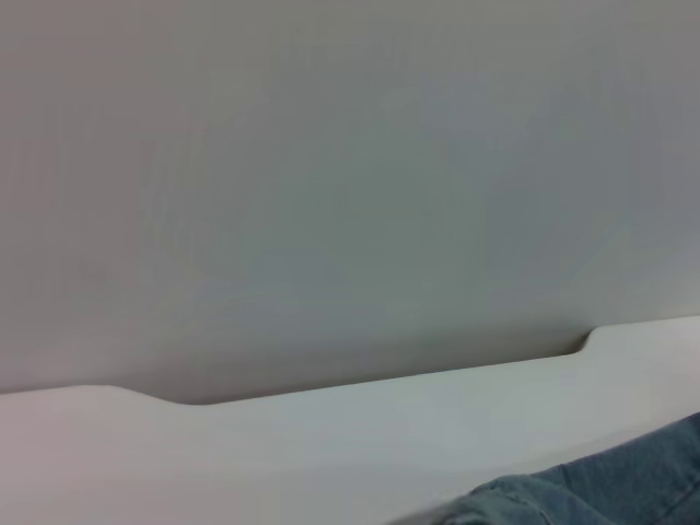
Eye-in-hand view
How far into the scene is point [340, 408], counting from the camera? 15.2 inches
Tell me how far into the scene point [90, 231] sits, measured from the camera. 11.5 inches
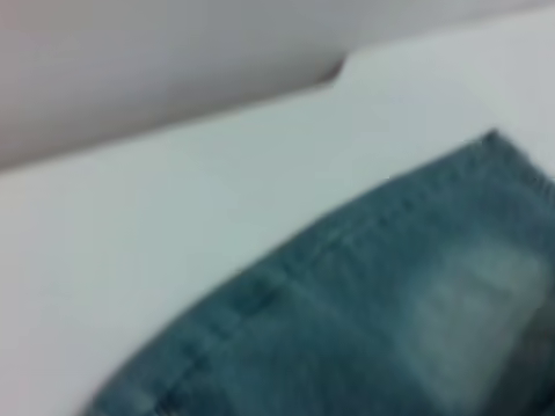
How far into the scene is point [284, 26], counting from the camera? 20.0 inches
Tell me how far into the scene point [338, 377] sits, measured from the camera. 13.8 inches
